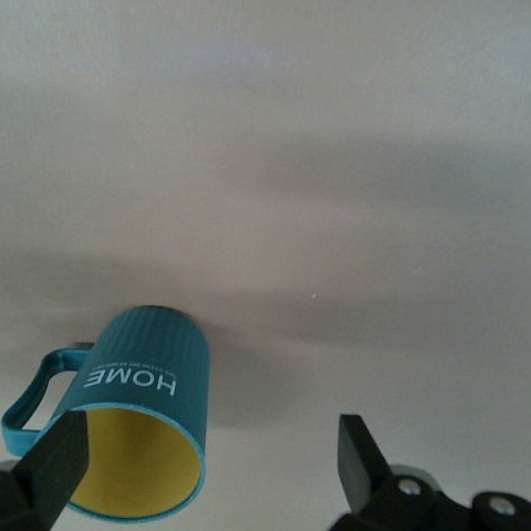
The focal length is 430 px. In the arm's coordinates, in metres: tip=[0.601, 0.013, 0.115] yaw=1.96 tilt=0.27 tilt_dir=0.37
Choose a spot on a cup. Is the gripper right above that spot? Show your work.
Cup: at (139, 382)
Where the gripper would land: (226, 292)
Gap right in the image: about -0.039 m
Gap up in the image: about -0.012 m
Image right, in the arm's axes = (cos(yaw), sin(yaw)) = (cos(1.96), sin(1.96)) = (-0.379, 0.925)
Image up, in the arm's axes = (-sin(yaw), cos(yaw)) = (-0.925, -0.379)
Move = gap right * image right + gap up * image up = -0.039 * (-0.379, 0.925) + (-0.012) * (-0.925, -0.379) = (0.026, -0.032) m
Goal = tip + move = (0.601, 0.013) + (0.026, -0.032) = (0.627, -0.019) m
Distance to move = sqrt(0.026^2 + (-0.032)^2) = 0.041 m
Lined up (within 0.02 m)? 0.041 >= 0.02, so no
